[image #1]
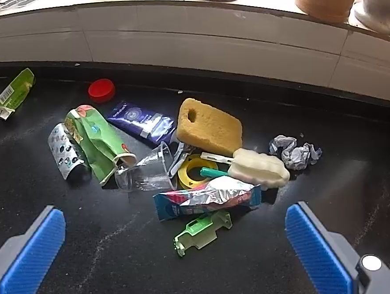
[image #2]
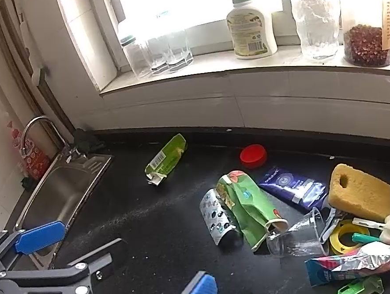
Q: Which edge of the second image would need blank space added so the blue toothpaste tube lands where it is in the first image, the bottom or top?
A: Bottom.
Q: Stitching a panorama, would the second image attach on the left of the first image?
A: Yes.
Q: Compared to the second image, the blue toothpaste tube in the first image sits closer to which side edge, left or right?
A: Left.
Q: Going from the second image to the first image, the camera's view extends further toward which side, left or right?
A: Right.
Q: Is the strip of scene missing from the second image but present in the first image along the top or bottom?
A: Bottom.
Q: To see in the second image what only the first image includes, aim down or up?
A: Down.
